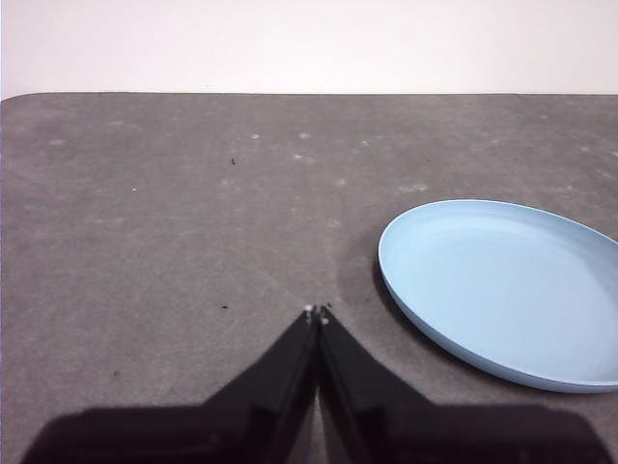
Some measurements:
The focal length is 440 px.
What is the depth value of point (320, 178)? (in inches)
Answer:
18.9 inches from the camera.
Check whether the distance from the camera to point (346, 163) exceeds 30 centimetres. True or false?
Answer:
True.
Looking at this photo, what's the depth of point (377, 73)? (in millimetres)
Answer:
Approximately 755 millimetres.
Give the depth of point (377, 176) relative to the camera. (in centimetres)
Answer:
Somewhere near 49.3 centimetres.
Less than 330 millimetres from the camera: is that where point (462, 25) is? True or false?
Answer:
False.
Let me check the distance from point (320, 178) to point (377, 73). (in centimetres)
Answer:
About 36.1 centimetres.
